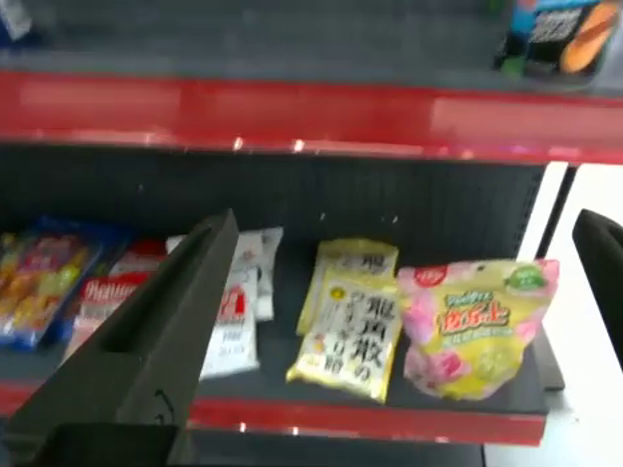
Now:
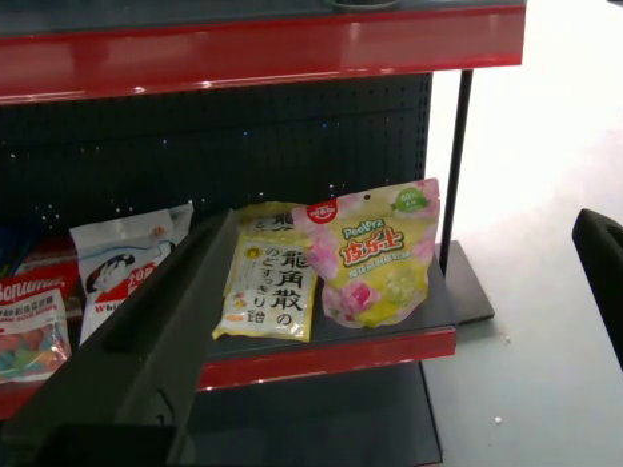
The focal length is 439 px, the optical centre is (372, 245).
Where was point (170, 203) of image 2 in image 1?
[260, 224]
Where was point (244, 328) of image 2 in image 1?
[319, 375]
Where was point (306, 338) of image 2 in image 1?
[381, 397]
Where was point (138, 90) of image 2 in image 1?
[295, 147]
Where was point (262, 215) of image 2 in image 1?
[350, 252]
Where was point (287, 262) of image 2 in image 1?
[371, 309]
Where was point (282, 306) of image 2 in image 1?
[361, 357]
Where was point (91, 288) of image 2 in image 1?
hidden
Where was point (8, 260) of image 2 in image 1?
[107, 258]
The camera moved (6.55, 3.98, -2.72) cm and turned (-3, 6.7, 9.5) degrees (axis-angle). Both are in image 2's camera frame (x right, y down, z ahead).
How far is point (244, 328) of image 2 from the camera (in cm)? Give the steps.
Match in image 1: (319, 375)
Lens distortion: small
Corrected for the turn = (319, 375) rotated by (3, -6.7, -9.5) degrees = (288, 364)
Shift in x = 288 - 244 = 44 px
Pixels from centre = 288 - 372 = -84 px
Depth = (focal length * move right - pixels from centre * move ahead) / shift = (439 * 6.55 - (-84) * (-2.72)) / 44 = (2875.45 - 228.48) / 44 = 2646.97 / 44 = 60.2 cm
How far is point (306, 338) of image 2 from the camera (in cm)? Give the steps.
Match in image 1: (381, 397)
Lens distortion: small
Corrected for the turn = (381, 397) rotated by (3, -6.7, -9.5) degrees = (353, 373)
Shift in x = 353 - 306 = 47 px
Pixels from centre = 353 - 372 = -19 px
Depth = (focal length * move right - pixels from centre * move ahead) / shift = (439 * 6.55 - (-19) * (-2.72)) / 47 = (2875.45 - 51.68) / 47 = 2823.77 / 47 = 60.1 cm
